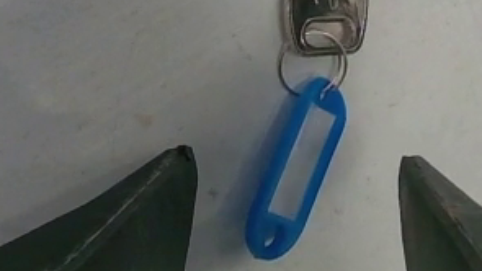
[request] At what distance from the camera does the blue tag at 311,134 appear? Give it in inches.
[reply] Roughly 6.6 in
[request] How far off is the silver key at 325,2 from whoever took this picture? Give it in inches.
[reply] Roughly 6.4 in
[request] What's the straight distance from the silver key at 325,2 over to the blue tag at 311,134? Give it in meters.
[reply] Roughly 0.035 m
